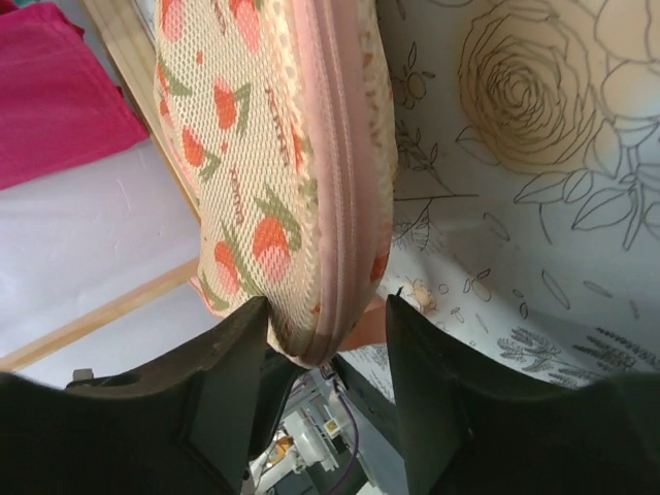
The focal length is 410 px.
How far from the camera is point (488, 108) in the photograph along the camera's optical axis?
0.10 metres

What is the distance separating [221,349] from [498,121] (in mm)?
89

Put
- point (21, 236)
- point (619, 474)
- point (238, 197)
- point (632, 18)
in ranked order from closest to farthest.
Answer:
point (619, 474) < point (632, 18) < point (238, 197) < point (21, 236)

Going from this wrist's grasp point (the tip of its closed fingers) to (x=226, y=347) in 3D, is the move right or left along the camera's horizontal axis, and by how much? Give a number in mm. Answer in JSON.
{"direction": "left", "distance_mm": 23}

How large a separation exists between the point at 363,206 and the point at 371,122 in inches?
0.80

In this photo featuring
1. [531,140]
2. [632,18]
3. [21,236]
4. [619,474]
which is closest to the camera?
[619,474]

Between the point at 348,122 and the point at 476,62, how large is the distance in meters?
0.04

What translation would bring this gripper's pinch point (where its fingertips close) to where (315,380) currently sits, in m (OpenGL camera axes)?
(-0.031, -0.255, -0.720)

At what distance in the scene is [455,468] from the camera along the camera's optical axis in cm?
7.2

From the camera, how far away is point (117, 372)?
80.9 cm

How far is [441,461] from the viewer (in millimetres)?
80

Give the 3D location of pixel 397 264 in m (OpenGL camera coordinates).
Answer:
(0.033, -0.006, -0.202)

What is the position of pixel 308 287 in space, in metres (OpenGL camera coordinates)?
(-0.006, -0.010, -0.116)

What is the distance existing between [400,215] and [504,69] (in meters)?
0.09

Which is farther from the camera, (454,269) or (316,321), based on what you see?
(454,269)

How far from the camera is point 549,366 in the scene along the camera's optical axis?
0.14 m

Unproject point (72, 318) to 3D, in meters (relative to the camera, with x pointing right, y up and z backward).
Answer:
(-0.490, -0.126, -0.763)

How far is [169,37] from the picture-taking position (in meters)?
0.17

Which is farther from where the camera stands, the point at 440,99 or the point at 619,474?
the point at 440,99

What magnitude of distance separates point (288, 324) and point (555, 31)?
0.347 feet

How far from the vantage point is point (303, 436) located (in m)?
1.53

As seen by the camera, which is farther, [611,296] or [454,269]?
[454,269]

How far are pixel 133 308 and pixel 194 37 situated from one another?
0.57 m

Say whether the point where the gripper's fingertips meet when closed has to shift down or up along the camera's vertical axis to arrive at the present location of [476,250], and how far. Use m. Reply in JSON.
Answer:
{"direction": "up", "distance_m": 0.020}

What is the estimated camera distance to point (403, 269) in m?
0.20

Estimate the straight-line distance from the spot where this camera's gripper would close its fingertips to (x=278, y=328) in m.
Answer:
0.02

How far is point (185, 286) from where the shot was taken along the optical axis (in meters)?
0.82
